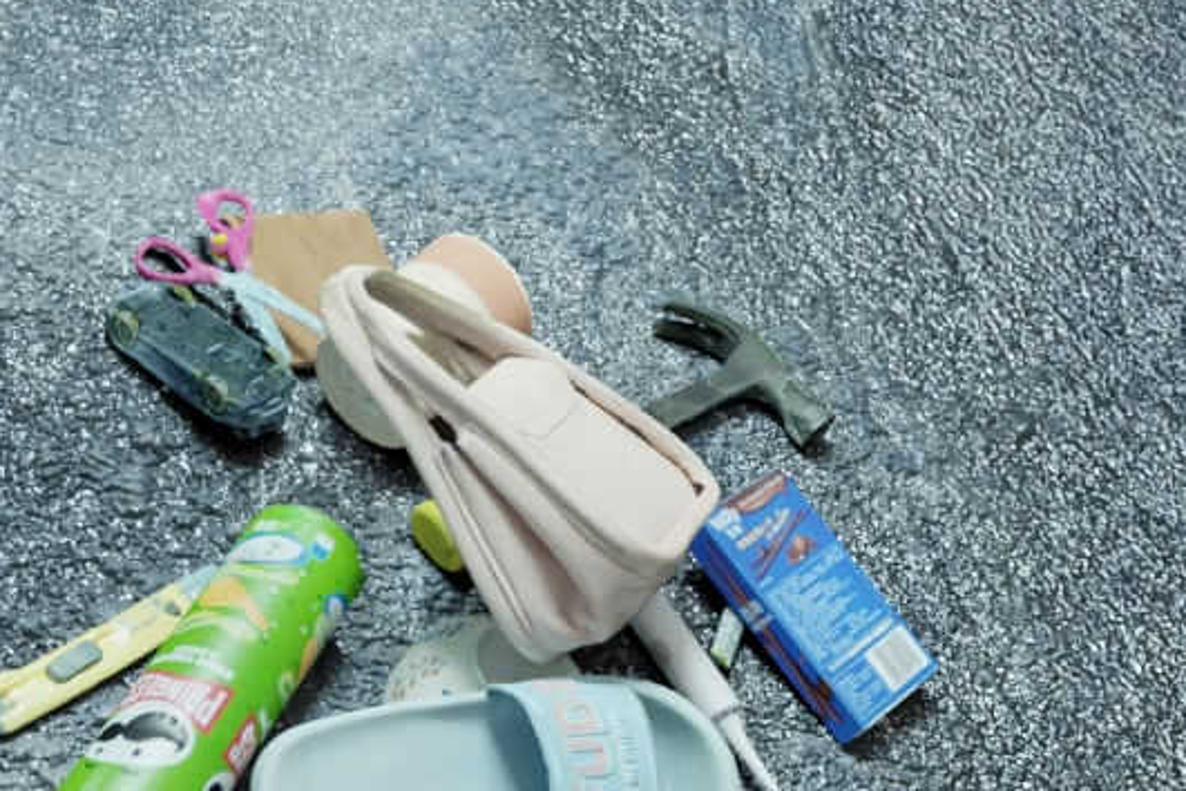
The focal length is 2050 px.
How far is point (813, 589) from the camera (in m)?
1.201
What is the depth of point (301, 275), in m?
1.223
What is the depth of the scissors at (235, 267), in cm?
118.5
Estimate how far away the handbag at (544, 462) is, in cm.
107.0
